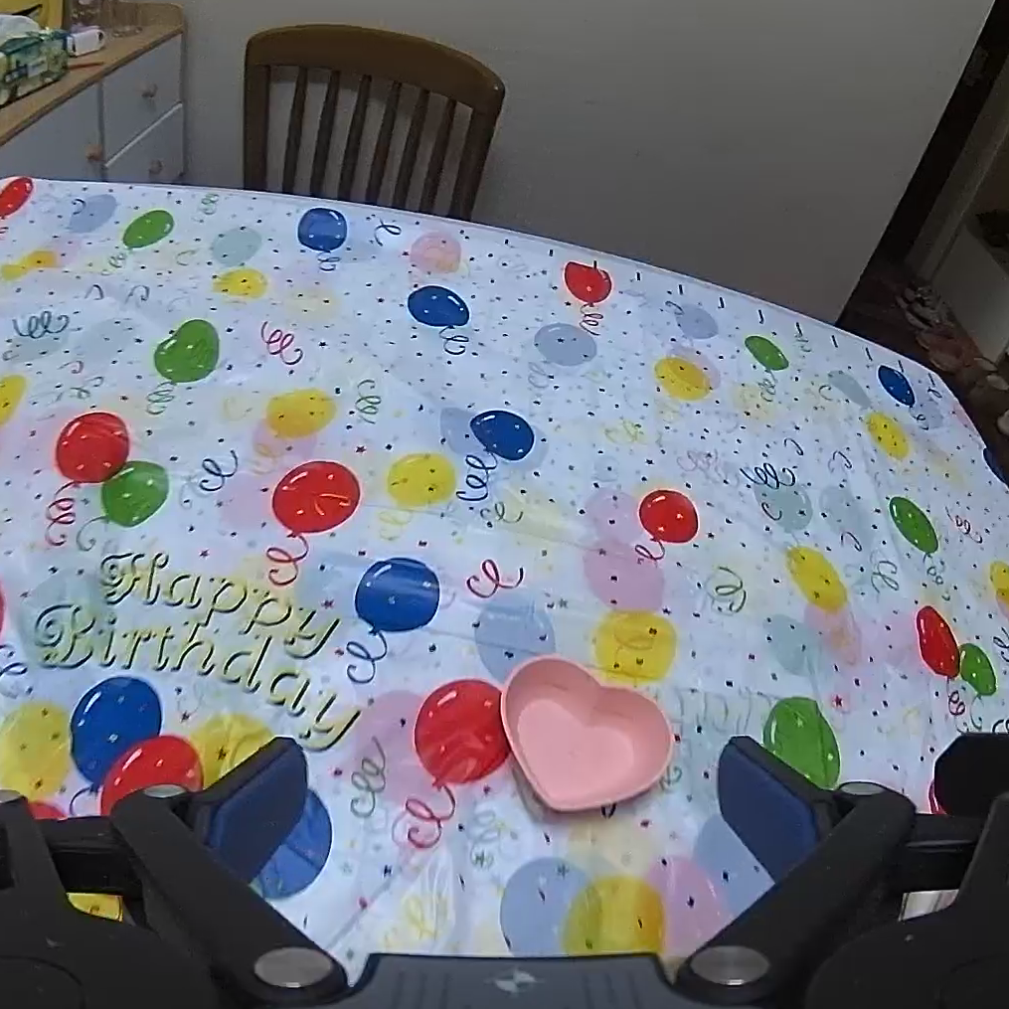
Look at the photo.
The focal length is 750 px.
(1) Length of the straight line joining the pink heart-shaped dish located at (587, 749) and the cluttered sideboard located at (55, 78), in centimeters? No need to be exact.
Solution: About 96 cm.
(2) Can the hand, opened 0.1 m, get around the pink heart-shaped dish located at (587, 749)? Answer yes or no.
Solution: Yes
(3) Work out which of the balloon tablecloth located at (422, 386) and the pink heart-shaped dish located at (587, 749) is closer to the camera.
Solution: Pretty sure it's the pink heart-shaped dish.
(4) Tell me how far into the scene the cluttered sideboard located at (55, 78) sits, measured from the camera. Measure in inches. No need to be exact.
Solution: Estimated at 25 in.
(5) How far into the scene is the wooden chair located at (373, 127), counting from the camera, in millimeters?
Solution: The camera is 1032 mm from the wooden chair located at (373, 127).
